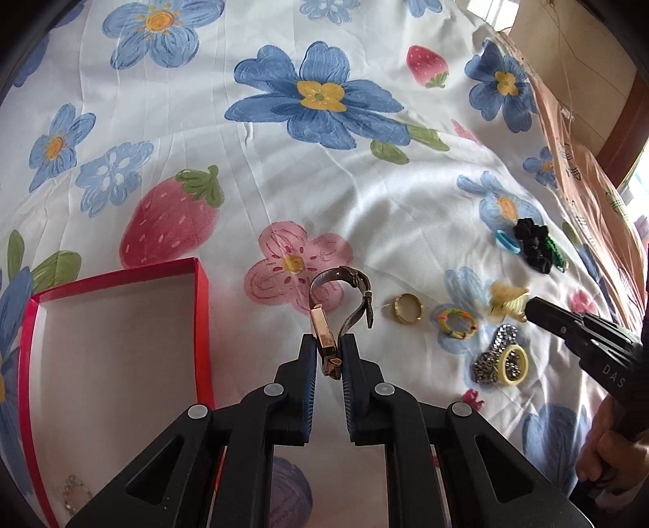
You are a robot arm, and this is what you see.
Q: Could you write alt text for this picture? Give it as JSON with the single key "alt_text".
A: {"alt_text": "Black gripper jaws holding a shiny metal band above a flower-and-strawberry print cloth, with small accessories and an open box nearby."}
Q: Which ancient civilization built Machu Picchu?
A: The Inca
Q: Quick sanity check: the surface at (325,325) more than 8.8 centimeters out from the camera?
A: Yes
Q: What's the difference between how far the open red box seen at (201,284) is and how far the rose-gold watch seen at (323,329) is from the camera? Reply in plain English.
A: by 2 centimeters
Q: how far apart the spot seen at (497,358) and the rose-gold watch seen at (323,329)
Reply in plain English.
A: 15 centimeters or so.
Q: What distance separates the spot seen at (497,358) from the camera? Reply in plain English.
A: About 16 centimeters.
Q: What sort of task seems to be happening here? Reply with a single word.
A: Sorting
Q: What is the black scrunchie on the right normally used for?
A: It is normally used to tie back hair.
